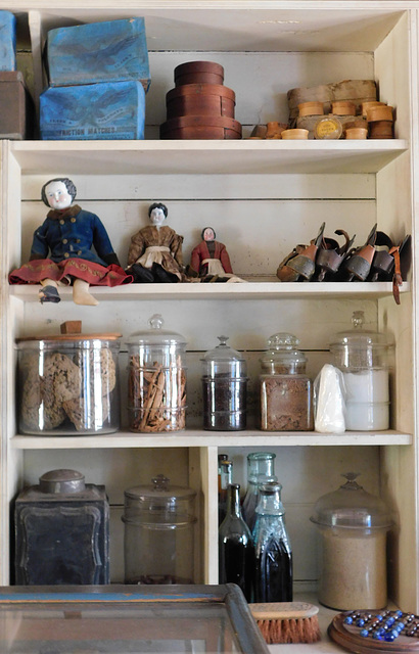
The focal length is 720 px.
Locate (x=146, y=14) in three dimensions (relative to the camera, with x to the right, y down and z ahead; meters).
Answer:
(-0.13, -0.66, 1.53)

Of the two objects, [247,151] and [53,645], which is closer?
[53,645]

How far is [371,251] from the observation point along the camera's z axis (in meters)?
1.49

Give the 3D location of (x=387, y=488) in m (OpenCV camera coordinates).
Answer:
(0.41, 0.37, 1.65)

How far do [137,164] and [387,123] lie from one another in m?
0.55

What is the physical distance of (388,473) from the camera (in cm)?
164

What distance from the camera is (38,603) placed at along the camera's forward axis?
68 cm

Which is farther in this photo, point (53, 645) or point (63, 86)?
point (63, 86)

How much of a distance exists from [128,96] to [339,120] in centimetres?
47

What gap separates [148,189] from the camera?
1711mm

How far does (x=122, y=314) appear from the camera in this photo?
67.0 inches

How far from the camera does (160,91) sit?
1.73 metres

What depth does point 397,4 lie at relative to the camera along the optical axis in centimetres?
152

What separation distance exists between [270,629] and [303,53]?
129 centimetres

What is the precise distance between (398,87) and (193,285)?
0.62 metres

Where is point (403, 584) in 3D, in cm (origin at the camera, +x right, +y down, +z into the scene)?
(41, 54, 152)

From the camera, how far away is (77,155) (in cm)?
153

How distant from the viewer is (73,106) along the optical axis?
4.99 ft

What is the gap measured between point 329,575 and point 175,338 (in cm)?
60

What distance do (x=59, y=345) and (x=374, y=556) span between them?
78 centimetres

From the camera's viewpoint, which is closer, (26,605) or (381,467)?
(26,605)
